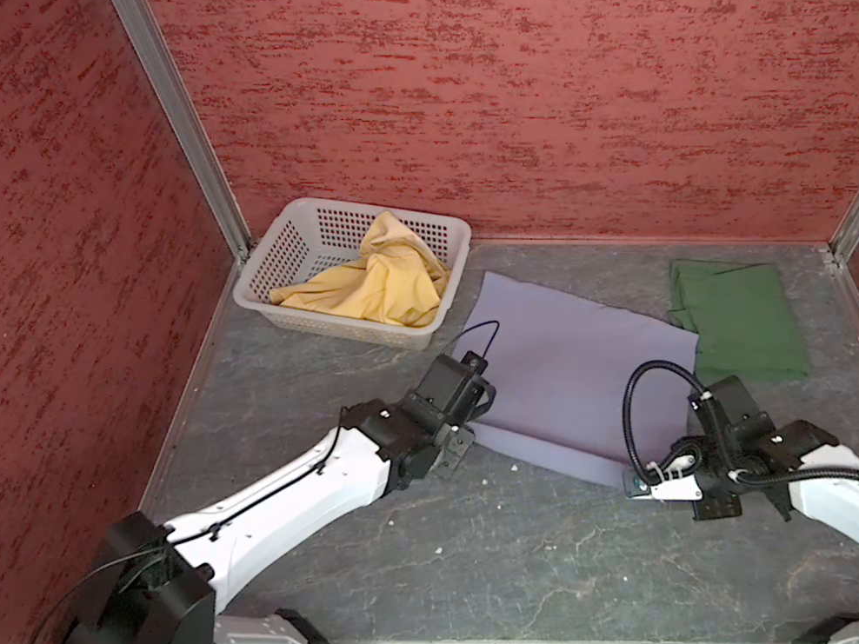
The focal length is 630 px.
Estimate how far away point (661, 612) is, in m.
0.819
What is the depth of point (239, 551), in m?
0.453
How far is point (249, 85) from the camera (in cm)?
102.2
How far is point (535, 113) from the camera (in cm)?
105.0
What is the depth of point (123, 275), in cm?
90.4
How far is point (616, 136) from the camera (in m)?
1.097
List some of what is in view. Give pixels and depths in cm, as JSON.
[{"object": "white plastic laundry basket", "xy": [382, 275], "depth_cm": 98.6}, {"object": "yellow skirt", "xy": [397, 279], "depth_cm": 98.9}]
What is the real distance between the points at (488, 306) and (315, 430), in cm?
36.4
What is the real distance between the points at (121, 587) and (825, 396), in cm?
98.5
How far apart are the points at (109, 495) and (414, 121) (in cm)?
72.5
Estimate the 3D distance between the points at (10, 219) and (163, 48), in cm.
40.2
